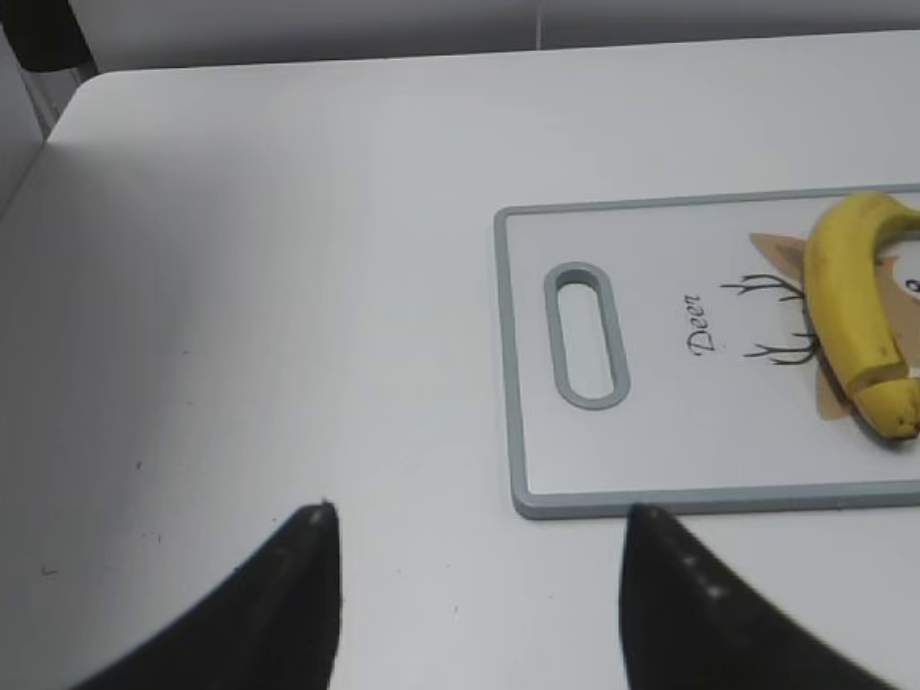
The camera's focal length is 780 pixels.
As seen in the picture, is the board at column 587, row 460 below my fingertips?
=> no
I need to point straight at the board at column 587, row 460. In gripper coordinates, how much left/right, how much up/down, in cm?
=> right 5.8 cm, down 11.5 cm
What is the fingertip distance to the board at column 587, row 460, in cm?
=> 27.8 cm
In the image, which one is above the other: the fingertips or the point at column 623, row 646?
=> the fingertips
